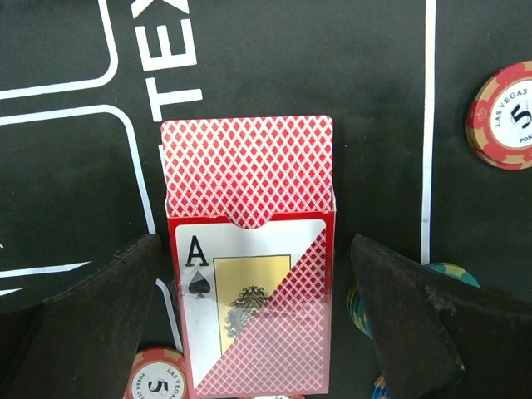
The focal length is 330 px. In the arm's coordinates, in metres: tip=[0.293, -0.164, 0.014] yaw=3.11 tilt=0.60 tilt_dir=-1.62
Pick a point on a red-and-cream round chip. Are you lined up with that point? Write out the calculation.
Red-and-cream round chip: at (503, 116)
Going straight down, the gripper lands at: (255, 241)
Gap right in the picture: about 0.098 m
Gap up in the picture: about 0.057 m
Picture right, in the arm's axes = (cos(yaw), sin(yaw)) = (cos(3.11), sin(3.11)) = (-1.000, 0.032)
Picture up, in the arm's axes = (-sin(yaw), cos(yaw)) = (-0.032, -1.000)
Move = gap right * picture right + gap up * picture up = 0.098 * (-1.000, 0.032) + 0.057 * (-0.032, -1.000) = (-0.100, -0.054) m
Goal = tip + move = (0.293, -0.164) + (-0.100, -0.054) = (0.193, -0.218) m
Length of the move = sqrt((-0.100)^2 + (-0.054)^2) = 0.114 m
Lined up (within 0.02 m)? 0.114 >= 0.02, so no
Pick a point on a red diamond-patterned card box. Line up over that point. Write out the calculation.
Red diamond-patterned card box: at (249, 316)
Going straight down, the gripper lands at: (255, 241)
Gap right in the picture: about -0.002 m
Gap up in the picture: about -0.026 m
Picture right, in the arm's axes = (cos(yaw), sin(yaw)) = (cos(3.11), sin(3.11)) = (-1.000, 0.032)
Picture up, in the arm's axes = (-sin(yaw), cos(yaw)) = (-0.032, -1.000)
Move = gap right * picture right + gap up * picture up = -0.002 * (-1.000, 0.032) + (-0.026) * (-0.032, -1.000) = (0.003, 0.026) m
Goal = tip + move = (0.293, -0.164) + (0.003, 0.026) = (0.296, -0.138) m
Length of the move = sqrt(0.003^2 + 0.026^2) = 0.026 m
Lined up before the move (within 0.02 m)? 0.026 >= 0.02, so no
